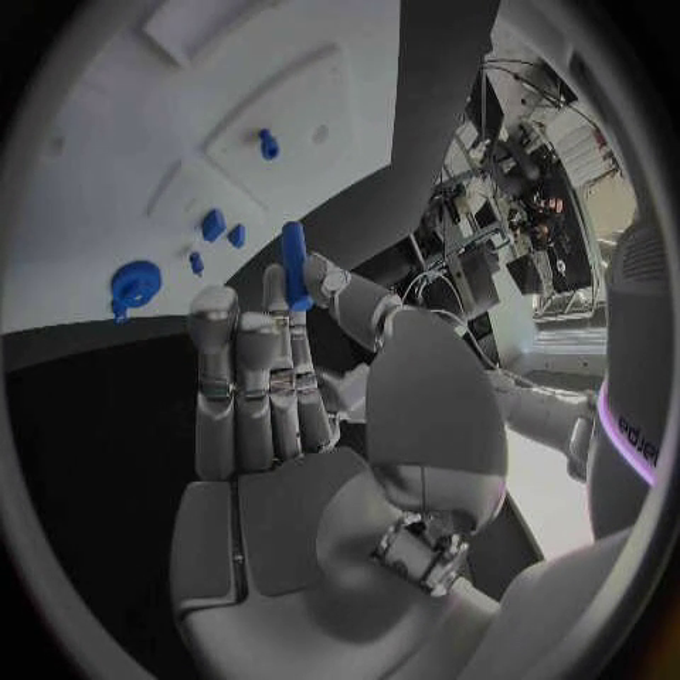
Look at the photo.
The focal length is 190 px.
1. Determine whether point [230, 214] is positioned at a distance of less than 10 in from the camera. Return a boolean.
True
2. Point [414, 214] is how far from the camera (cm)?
42.6 cm.
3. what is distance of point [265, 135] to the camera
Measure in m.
0.104 m.
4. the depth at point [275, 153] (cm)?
11.0 cm.
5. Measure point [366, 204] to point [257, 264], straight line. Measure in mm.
206 mm.
